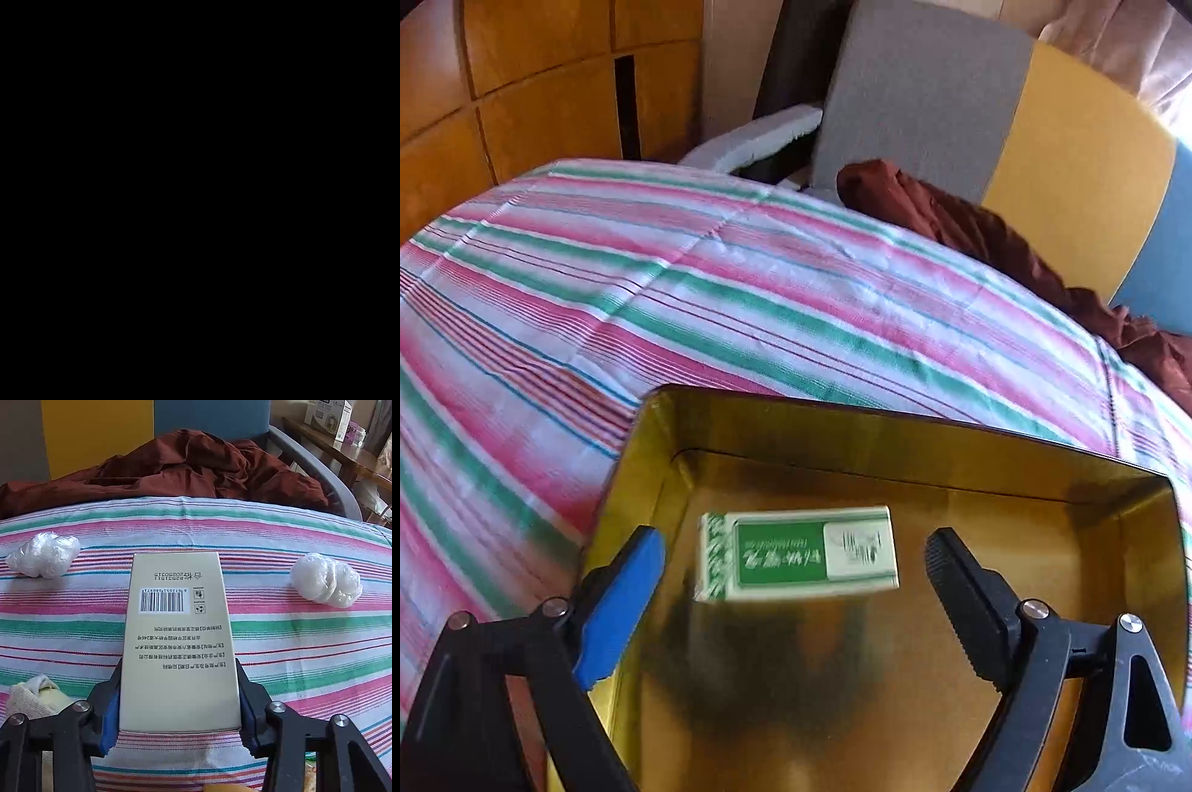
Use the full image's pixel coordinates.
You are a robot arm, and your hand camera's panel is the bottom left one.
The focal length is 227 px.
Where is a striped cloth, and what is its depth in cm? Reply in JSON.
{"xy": [331, 641], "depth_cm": 15.5}
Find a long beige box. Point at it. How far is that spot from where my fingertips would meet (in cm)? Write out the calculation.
Where the fingertips would meet: at (180, 665), depth: about 12.9 cm
Long beige box: at (178, 641), depth: about 10.0 cm
Ahead = object depth - fingertip depth = 10.0 - 12.9 = -2.9 cm
Right of the fingertips: about -0.1 cm
Down from the fingertips: about -1.9 cm
Total distance = sqrt(ahead^2 + right^2 + down^2) = sqrt((-2.9)^2 + (-0.1)^2 + (-1.9)^2) = 3.5 cm
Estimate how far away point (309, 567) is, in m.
0.15
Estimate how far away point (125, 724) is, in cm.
8.1
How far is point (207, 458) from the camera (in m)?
0.35
